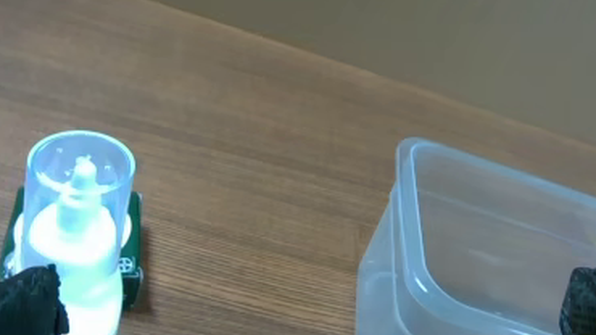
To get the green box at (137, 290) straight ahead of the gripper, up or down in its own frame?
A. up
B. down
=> B.
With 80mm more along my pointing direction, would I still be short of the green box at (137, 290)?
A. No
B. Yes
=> B.
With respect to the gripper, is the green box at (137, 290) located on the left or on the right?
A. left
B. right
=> A.
